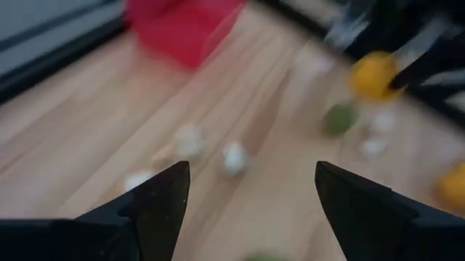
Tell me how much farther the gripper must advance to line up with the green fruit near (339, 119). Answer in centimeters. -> ~25.4 centimeters
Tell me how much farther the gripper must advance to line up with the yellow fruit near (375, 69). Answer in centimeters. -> ~17.7 centimeters
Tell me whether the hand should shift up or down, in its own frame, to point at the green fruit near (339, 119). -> down
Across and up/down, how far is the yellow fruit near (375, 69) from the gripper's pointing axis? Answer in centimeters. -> 14.9 centimeters right, then 3.2 centimeters up
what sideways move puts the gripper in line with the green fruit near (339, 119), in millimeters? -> 153 millimeters right
